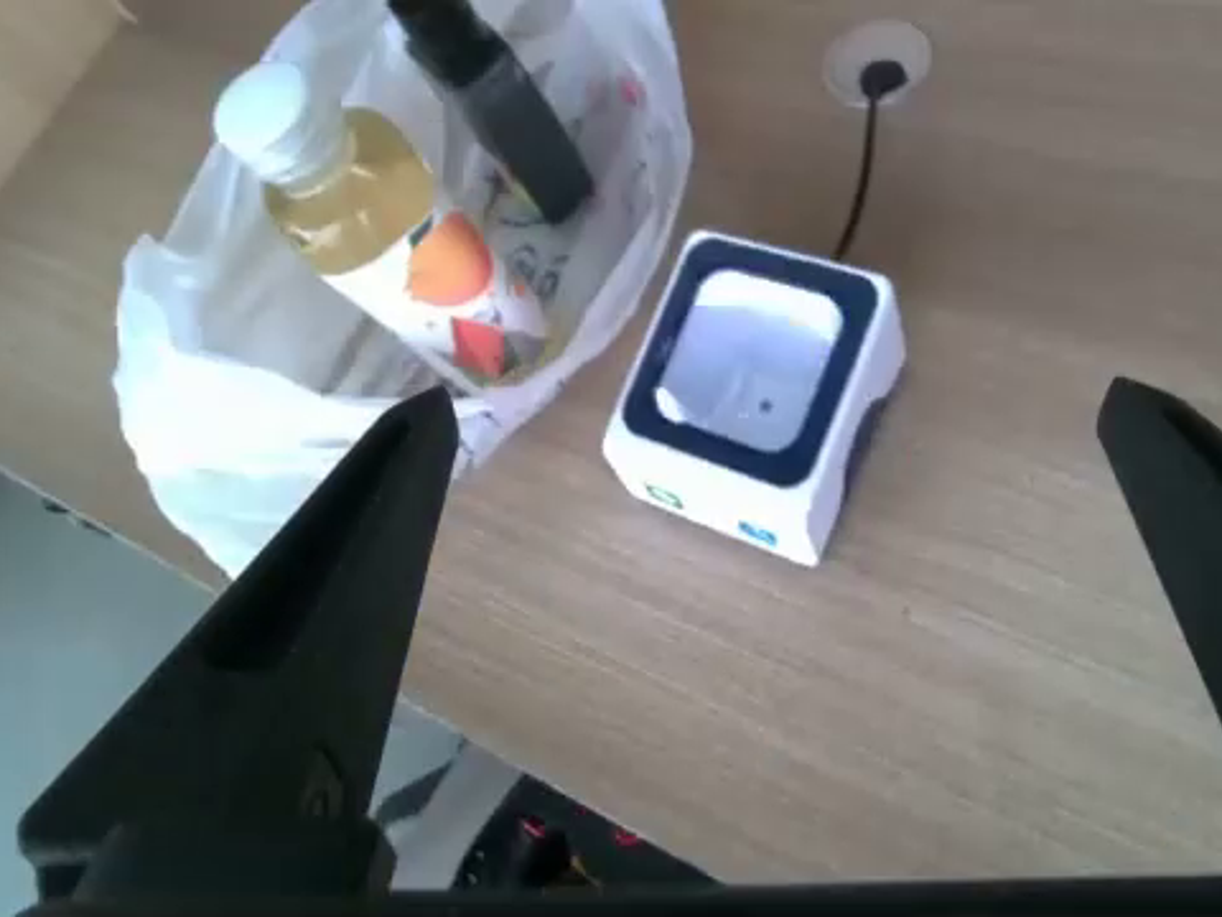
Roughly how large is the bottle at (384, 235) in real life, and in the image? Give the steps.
Actual size ≈ 16.3 cm
Endpoints: (248, 72), (501, 375)
Size in pixels = √((501 − 248)² + (375 − 72)²) = 395 px
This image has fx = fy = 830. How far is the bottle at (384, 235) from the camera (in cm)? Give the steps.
Depth = focal length × actual size / size in pixels = 830 × 16.3 / 395 = 34.3 cm
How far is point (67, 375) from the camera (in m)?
0.509
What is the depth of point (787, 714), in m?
0.338
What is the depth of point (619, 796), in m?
0.340
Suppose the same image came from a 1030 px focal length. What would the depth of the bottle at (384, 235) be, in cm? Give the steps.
Depth = focal length × actual size / size in pixels = 1030 × 16.3 / 395 = 42.5 cm
